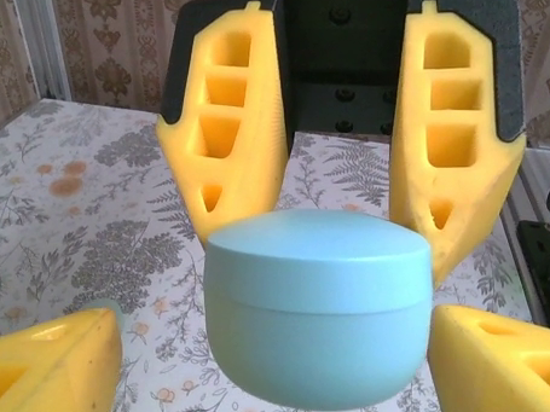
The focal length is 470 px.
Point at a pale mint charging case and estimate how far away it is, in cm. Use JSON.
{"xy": [318, 295], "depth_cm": 6.5}
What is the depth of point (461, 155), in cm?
10.6
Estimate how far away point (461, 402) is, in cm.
7.6
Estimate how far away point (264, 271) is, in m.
0.067
